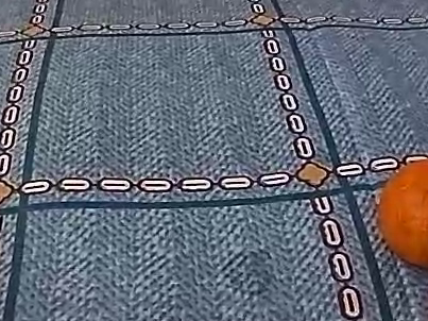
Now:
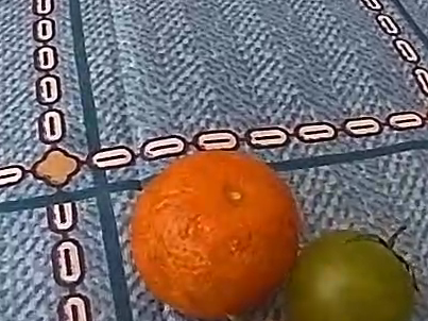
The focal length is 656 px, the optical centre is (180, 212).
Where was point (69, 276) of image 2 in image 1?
[333, 241]
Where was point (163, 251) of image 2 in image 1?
[407, 216]
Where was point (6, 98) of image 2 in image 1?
[266, 127]
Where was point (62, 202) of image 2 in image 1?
[320, 196]
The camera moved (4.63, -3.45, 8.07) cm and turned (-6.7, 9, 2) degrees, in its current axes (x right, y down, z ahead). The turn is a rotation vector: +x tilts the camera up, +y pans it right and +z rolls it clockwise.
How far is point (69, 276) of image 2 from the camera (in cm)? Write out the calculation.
Same point in image 1: (333, 241)
Lens distortion: small
Corrected for the turn = (333, 241) rotated by (6.7, -9, -2) degrees = (227, 161)
Disparity in x = 227 - 69 = 158 px
Pixels from centre = 227 - 180 = 47 px
Depth = (focal length · move right - pixels from centre · move ahead) / disparity = (656 · 4.63 - 47 · 8.07) / 158 = (3037.28 - 379.29) / 158 = 2657.99 / 158 = 16.8 cm
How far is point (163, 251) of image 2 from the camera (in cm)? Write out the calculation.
Same point in image 1: (407, 216)
Lens distortion: too large to triangulate
Depth ≈ 14.1 cm
